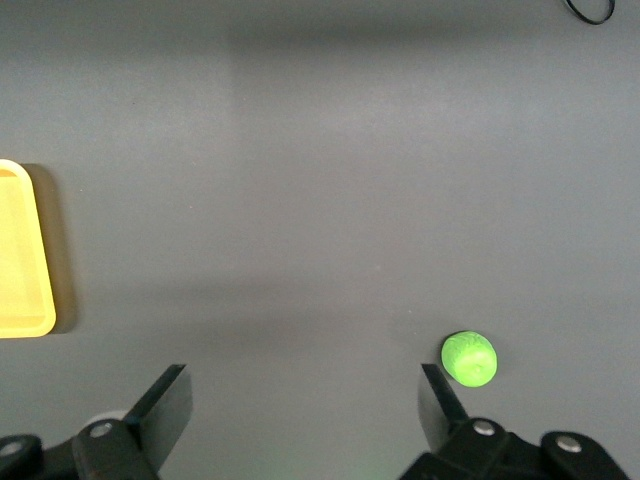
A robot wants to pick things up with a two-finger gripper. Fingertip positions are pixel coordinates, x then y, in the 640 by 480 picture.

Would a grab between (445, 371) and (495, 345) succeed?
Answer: Yes

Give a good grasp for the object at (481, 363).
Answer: [[444, 375], [495, 340]]

